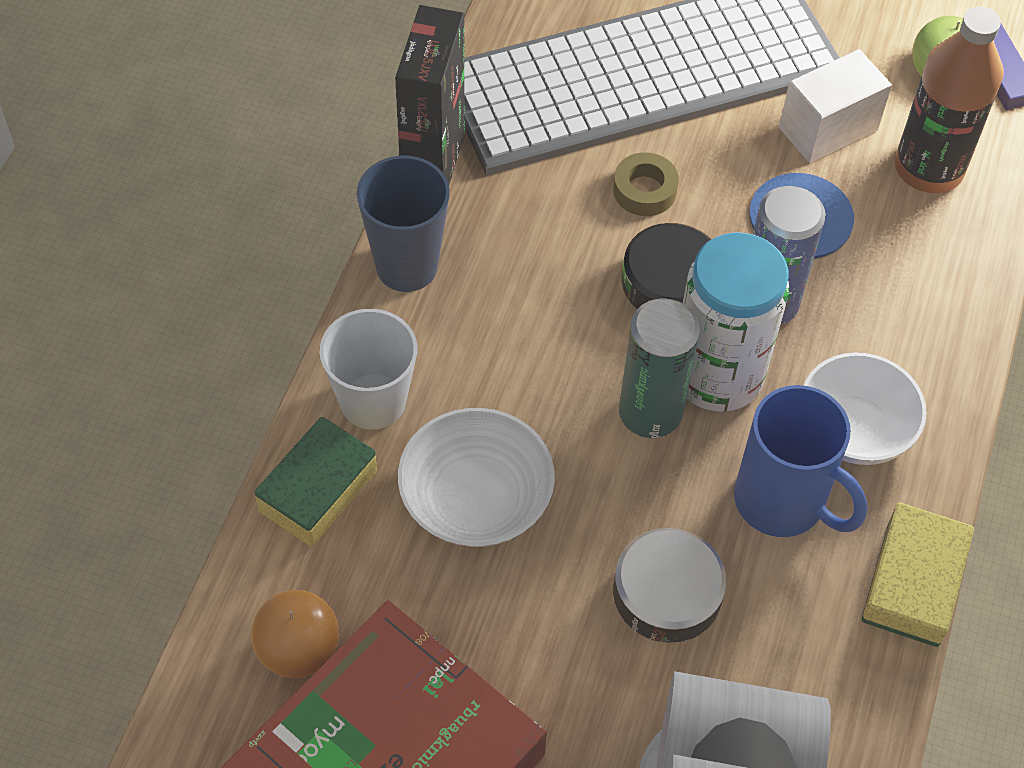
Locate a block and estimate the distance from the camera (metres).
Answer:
(834, 105), 1.550 metres

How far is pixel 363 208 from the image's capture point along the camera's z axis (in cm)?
143.1

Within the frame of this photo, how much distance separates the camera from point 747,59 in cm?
164.0

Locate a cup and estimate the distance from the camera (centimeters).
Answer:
(404, 204), 150.2 centimeters

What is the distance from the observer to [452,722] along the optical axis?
49.70 inches

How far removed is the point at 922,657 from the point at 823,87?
1.702 feet

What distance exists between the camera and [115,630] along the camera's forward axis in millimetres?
2325

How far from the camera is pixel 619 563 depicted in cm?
135.1

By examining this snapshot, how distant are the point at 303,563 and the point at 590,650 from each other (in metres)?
0.235

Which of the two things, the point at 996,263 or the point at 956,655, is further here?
the point at 956,655

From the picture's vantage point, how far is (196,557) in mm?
2383

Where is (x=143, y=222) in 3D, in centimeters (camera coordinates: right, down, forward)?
(-55.9, -24.5, 267.1)

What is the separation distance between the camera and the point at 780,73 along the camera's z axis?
163.3 cm

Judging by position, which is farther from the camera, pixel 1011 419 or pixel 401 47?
pixel 401 47

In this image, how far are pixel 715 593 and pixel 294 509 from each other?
1.085ft

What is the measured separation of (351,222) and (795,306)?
129.9 cm

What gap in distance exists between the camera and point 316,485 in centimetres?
137.8

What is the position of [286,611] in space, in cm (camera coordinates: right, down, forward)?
(-16.6, 16.7, 129.5)

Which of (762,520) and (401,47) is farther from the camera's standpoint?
(401,47)
